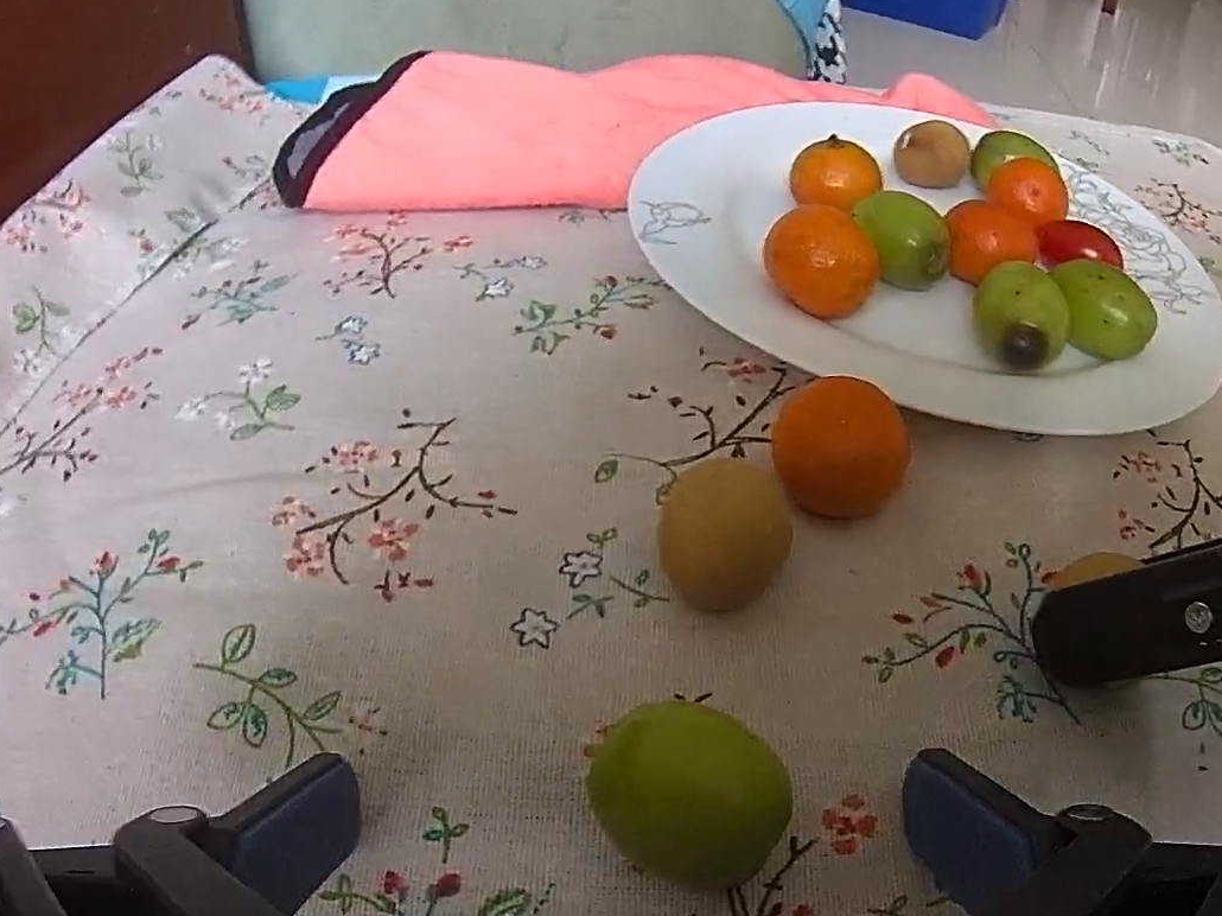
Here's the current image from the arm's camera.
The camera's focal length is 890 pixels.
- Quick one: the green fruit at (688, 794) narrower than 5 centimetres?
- yes
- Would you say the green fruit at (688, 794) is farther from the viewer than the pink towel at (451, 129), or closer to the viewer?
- closer
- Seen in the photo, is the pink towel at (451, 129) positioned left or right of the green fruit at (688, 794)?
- left
